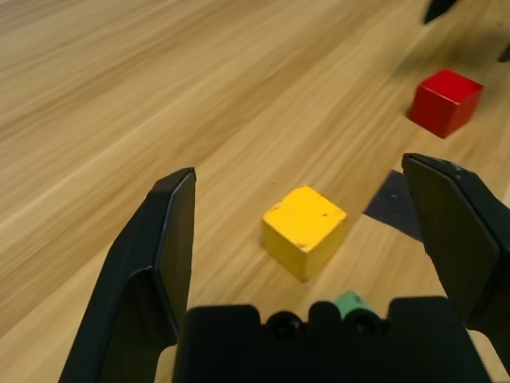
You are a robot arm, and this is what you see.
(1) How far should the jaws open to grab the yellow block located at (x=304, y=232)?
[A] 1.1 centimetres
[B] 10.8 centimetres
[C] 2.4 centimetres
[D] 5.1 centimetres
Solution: [D]
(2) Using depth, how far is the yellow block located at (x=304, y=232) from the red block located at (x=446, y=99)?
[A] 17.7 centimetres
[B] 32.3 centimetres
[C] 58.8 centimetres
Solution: [A]
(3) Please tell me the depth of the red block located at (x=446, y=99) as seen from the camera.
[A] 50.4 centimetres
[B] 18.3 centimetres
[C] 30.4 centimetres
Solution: [C]
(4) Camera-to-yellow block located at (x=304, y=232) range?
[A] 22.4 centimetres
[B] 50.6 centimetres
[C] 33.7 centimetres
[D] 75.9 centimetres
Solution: [A]
